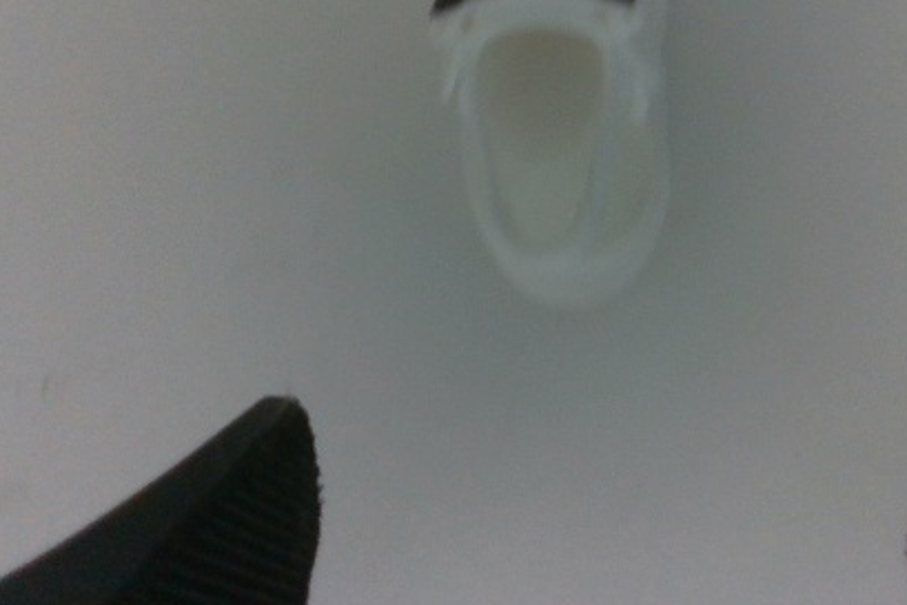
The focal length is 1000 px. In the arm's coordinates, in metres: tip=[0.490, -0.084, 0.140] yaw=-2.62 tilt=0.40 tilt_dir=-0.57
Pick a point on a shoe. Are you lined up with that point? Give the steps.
Shoe: at (555, 72)
Going straight down, the gripper lands at: (680, 345)
Gap right in the image ≈ -0.029 m
Gap up in the image ≈ 0.066 m
Image right, in the arm's axes = (cos(yaw), sin(yaw)) = (cos(-2.62), sin(-2.62)) = (-0.867, -0.498)
Image up, in the arm's axes = (-sin(yaw), cos(yaw)) = (0.498, -0.867)
Move = gap right · image right + gap up · image up = -0.029 · (-0.867, -0.498) + 0.066 · (0.498, -0.867) = (0.058, -0.043) m
Goal = tip + move = (0.490, -0.084) + (0.058, -0.043) = (0.548, -0.127) m
Distance to move = √(0.058² + (-0.043)²) = 0.072 m
Lined up (within 0.02 m)? 0.072 ≥ 0.02, so no
